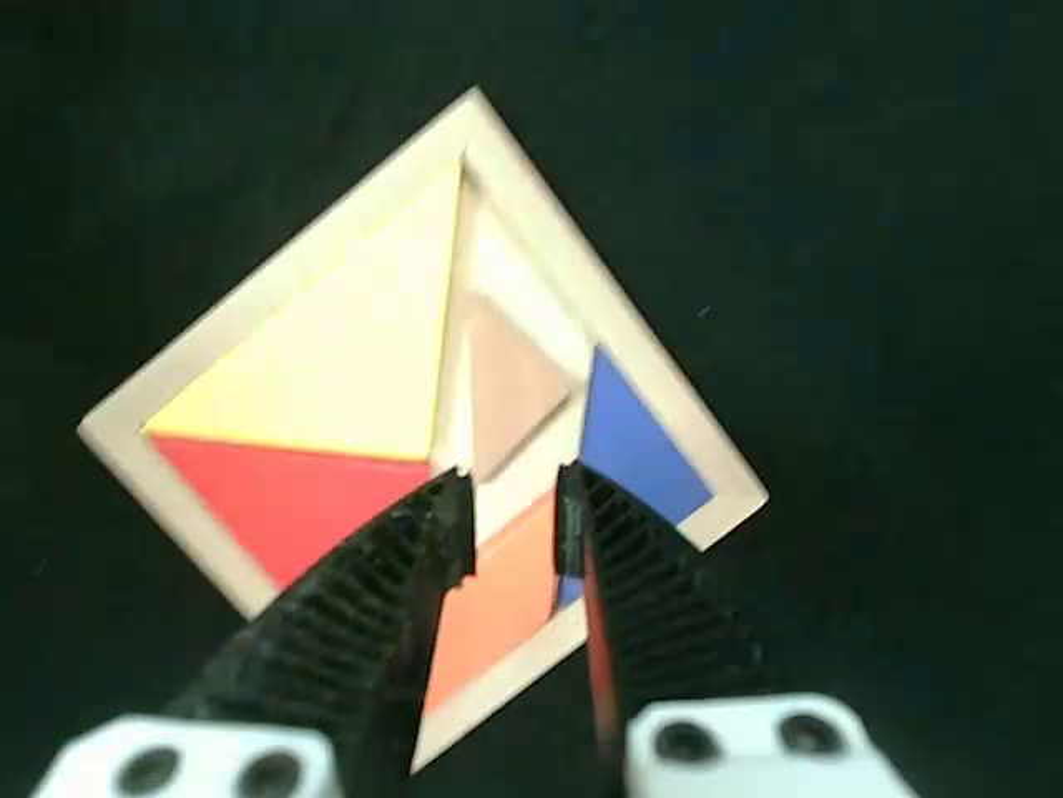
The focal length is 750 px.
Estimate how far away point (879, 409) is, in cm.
19.9
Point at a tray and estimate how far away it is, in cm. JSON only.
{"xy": [274, 275], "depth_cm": 18.0}
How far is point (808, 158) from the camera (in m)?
0.18
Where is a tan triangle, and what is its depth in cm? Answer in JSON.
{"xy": [509, 384], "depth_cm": 19.0}
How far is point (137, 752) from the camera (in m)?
0.07
